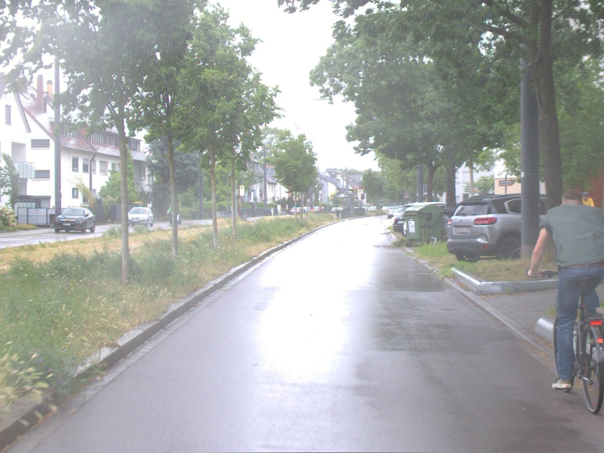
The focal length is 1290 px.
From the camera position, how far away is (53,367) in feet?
32.3

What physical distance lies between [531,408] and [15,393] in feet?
12.7

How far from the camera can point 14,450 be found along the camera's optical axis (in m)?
7.94

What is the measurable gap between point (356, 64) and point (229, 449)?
39397 mm

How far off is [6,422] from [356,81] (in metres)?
40.6

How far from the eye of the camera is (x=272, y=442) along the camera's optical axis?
27.1 feet

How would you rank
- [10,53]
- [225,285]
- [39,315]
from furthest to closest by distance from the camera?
[225,285], [10,53], [39,315]

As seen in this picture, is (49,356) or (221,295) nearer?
(49,356)

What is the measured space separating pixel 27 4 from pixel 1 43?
69 centimetres

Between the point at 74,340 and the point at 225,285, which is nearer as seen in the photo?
the point at 74,340

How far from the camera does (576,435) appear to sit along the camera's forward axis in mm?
8964

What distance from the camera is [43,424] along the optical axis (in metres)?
8.74

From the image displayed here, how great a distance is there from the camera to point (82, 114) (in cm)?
1968

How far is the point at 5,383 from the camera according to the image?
8.26 metres

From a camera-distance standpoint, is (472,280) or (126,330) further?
(472,280)

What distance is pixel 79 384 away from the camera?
9.74 m

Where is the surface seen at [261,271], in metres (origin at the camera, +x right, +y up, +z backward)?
(-0.84, -0.94, -27.08)

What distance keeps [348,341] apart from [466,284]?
10219 mm

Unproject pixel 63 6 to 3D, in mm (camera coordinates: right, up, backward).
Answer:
(-3385, 3103, -18355)

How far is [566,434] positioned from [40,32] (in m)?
12.5

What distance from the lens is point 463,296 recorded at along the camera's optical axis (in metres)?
21.3

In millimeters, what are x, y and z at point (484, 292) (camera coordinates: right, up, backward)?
(3125, -1120, -22096)

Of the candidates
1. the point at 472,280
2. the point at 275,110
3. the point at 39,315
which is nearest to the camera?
the point at 39,315
